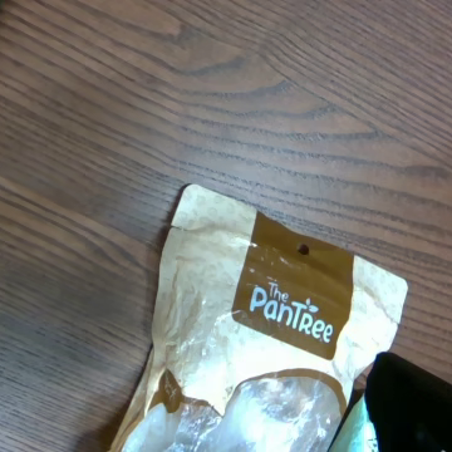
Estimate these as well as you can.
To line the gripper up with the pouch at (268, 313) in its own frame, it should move 5.4 cm right and 6.2 cm down.
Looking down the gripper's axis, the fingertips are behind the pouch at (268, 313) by 10.2 cm.
